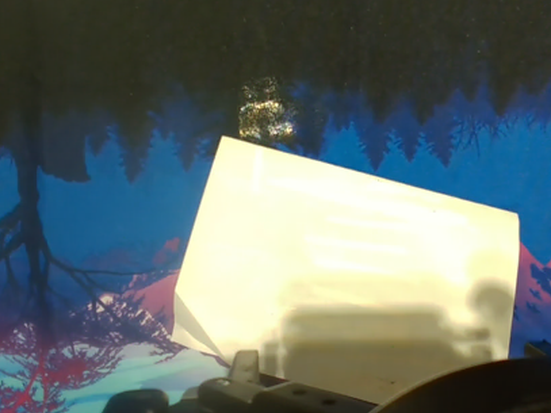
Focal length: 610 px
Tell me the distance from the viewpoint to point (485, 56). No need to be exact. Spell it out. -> forty-two centimetres
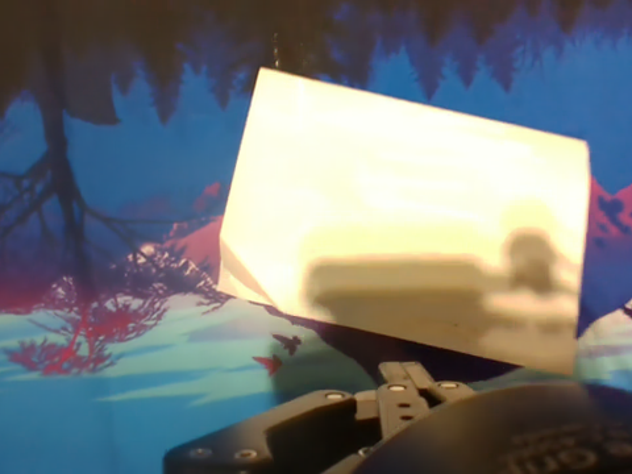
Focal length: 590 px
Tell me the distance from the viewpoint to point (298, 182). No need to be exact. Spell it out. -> thirty-five centimetres
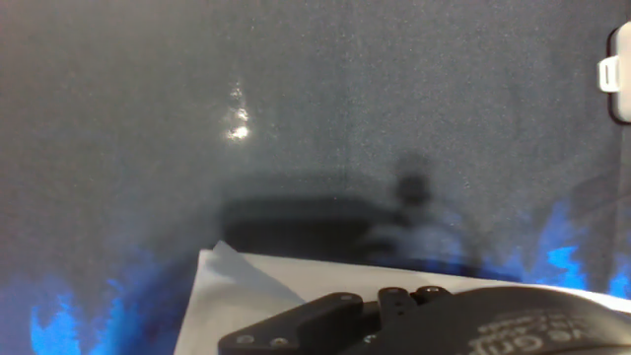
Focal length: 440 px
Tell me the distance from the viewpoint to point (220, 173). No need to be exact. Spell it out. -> twenty-nine centimetres
